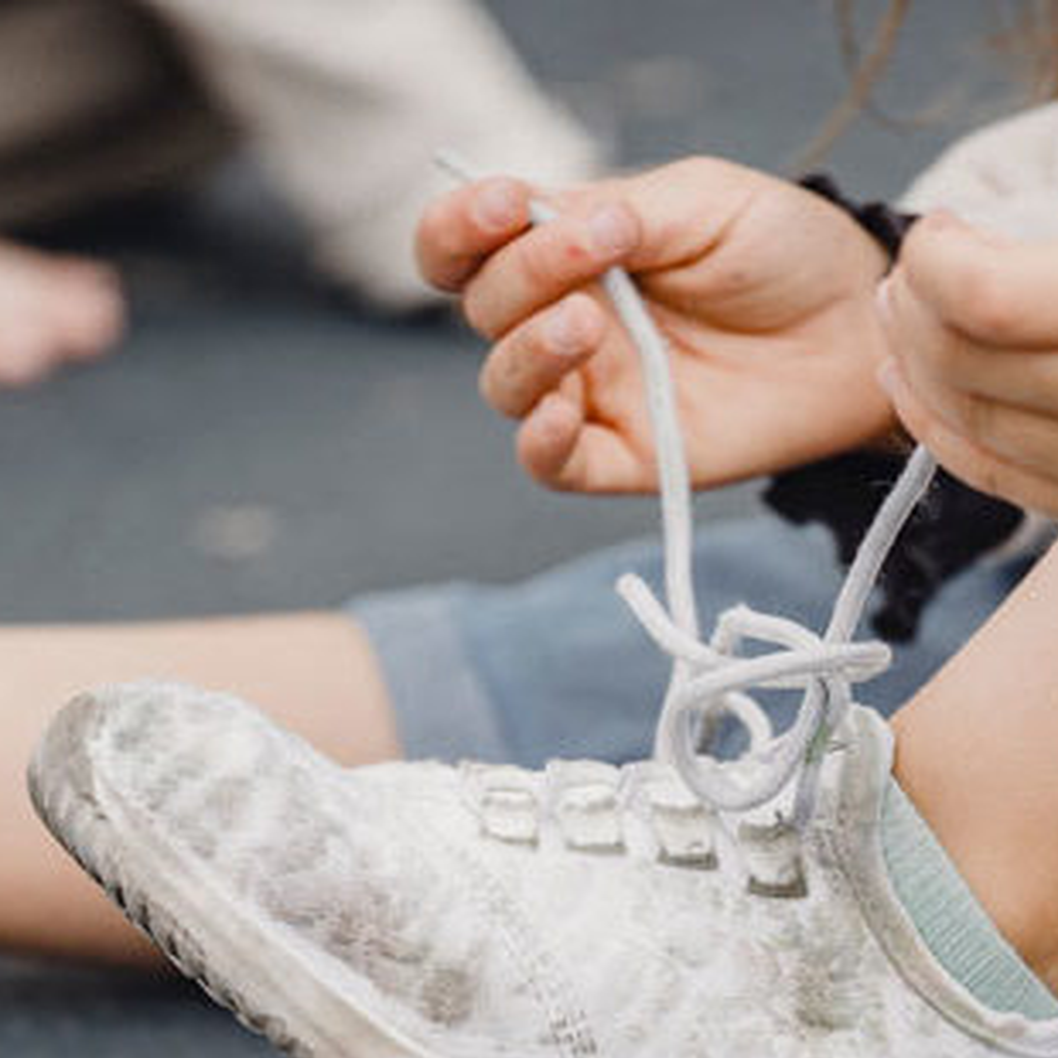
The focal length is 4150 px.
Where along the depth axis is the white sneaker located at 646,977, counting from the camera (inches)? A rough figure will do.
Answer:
31in.
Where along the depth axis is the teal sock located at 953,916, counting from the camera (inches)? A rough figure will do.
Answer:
31in.
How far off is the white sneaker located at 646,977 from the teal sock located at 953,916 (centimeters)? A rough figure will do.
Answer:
6cm.
